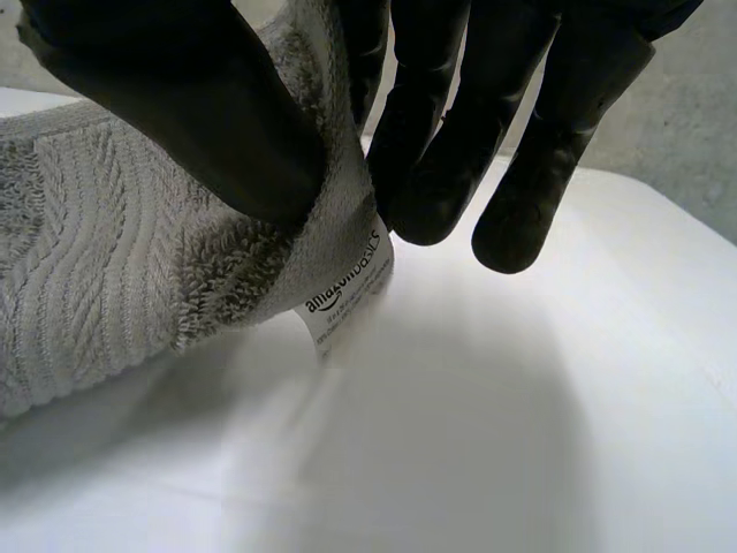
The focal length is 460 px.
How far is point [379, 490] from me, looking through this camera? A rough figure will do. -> approx. 13 cm
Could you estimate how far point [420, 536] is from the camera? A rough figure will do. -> approx. 12 cm
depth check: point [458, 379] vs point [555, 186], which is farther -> point [458, 379]
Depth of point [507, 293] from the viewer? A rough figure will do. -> approx. 24 cm
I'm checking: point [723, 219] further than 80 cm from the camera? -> nope
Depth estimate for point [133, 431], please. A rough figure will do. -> approx. 14 cm
